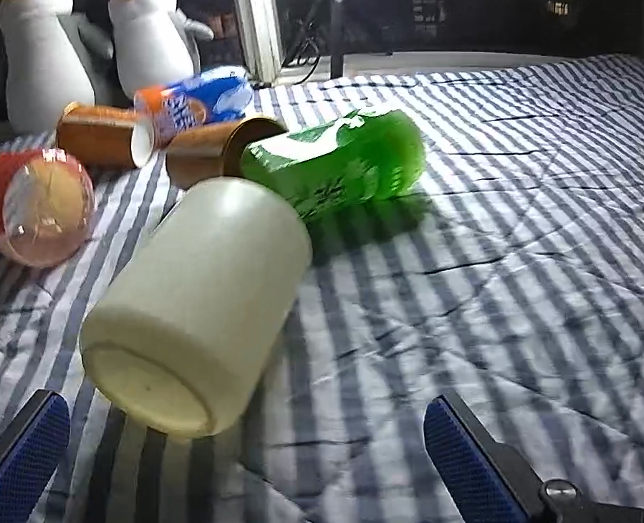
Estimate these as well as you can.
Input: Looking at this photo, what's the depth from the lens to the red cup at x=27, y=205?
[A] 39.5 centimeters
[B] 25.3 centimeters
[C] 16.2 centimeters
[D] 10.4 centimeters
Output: B
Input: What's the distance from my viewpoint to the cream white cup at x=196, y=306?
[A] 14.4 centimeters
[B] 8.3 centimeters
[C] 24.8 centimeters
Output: A
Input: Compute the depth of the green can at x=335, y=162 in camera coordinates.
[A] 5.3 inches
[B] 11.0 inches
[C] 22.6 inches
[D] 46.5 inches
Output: B
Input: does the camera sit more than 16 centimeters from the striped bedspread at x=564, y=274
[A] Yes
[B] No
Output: A
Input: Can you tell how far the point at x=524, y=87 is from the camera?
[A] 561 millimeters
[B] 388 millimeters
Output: A
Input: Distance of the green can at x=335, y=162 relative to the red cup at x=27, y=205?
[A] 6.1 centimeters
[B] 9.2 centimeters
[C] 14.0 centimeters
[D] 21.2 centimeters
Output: D
